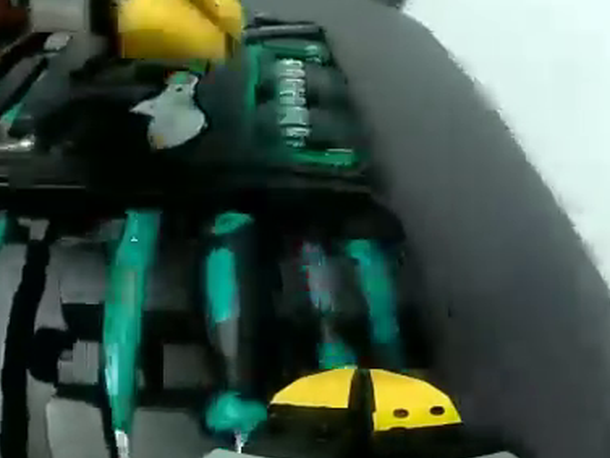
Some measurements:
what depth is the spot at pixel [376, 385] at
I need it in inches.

Maybe 3.7 inches.

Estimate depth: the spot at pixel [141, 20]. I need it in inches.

3.7 inches or so.

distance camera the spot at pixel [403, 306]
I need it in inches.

About 6.2 inches.

